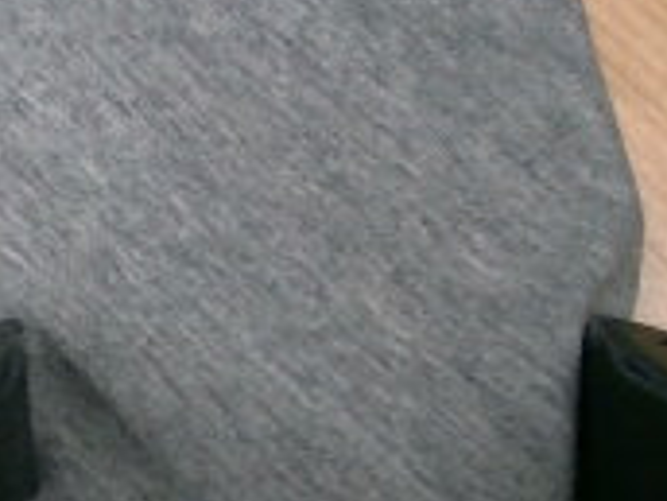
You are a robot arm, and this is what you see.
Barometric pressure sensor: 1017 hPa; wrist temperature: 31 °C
Prompt: Tell me the distance between the camera and the spot at column 180, row 157. In mm, please. Just the number.
Response: 97

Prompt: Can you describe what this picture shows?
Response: A close-up of heathered grey fabric fills most of the view, with a black gripper finger at each lower side and a light wood-like surface along the right edge.

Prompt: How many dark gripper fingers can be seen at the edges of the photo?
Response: Two

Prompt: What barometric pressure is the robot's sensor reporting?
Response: The barometric pressure sensor reads 1017 hPa.

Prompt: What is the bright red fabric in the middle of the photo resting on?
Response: The fabric is grey, not red, and it seems to be lying on a light brown, wood-like surface.

